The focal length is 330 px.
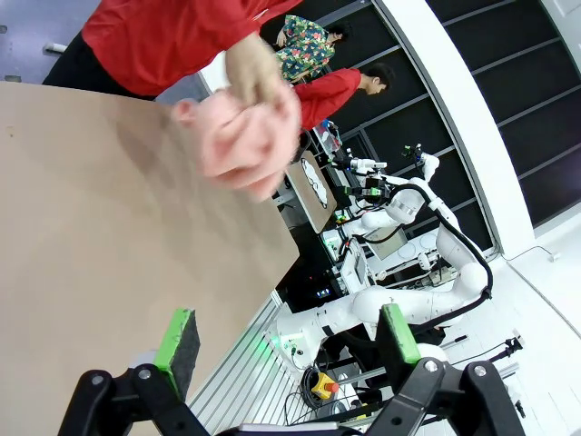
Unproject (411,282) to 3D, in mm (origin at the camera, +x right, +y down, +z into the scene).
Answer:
(1862, 913, 4765)

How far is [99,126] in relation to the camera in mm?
534

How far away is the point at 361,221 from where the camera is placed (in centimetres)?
212.0

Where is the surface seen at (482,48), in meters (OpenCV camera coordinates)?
(2.653, -2.408, 3.546)

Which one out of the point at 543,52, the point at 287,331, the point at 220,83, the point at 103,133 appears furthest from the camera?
the point at 543,52

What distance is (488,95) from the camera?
3712mm

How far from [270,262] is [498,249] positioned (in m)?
4.669

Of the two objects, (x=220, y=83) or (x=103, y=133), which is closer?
(x=103, y=133)

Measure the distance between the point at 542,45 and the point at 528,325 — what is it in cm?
385.3

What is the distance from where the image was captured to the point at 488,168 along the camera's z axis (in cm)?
396.7

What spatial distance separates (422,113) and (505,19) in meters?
2.009

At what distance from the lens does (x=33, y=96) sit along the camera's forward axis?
0.394m

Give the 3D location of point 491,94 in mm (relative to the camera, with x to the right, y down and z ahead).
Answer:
(2769, -1764, 3700)

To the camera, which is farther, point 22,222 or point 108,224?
point 108,224

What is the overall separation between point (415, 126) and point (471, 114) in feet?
2.826

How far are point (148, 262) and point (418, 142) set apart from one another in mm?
4629

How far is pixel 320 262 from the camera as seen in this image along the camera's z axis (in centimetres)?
212.6

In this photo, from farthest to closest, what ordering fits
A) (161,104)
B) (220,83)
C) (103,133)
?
(220,83), (161,104), (103,133)

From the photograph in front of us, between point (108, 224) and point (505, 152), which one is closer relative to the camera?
point (108, 224)

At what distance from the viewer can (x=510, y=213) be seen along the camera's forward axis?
4.005 meters

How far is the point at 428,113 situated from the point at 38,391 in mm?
4982

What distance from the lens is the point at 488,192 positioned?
13.256ft

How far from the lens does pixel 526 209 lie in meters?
3.913
